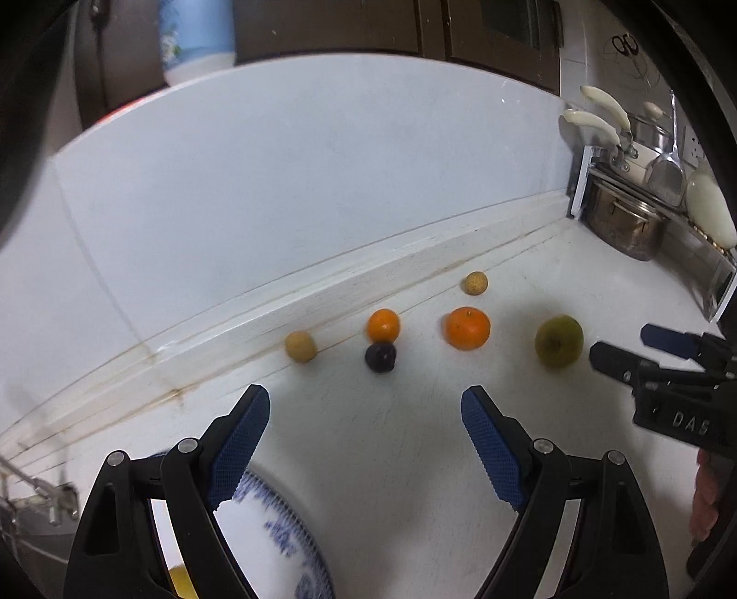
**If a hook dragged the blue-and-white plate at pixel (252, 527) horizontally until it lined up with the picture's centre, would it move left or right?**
right

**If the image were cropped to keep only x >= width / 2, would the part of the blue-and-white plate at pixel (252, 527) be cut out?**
yes

